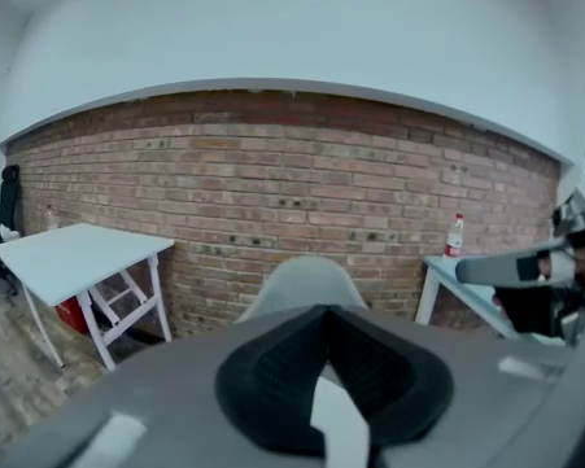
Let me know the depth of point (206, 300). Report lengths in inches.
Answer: about 38.1 inches
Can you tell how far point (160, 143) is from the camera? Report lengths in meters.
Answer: about 0.800 meters
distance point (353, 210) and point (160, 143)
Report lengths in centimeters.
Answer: about 95.1 centimeters
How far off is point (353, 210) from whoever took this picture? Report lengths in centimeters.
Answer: about 79.2 centimeters
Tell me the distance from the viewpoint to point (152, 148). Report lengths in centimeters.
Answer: about 80.9 centimeters
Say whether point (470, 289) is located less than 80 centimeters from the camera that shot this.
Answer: yes
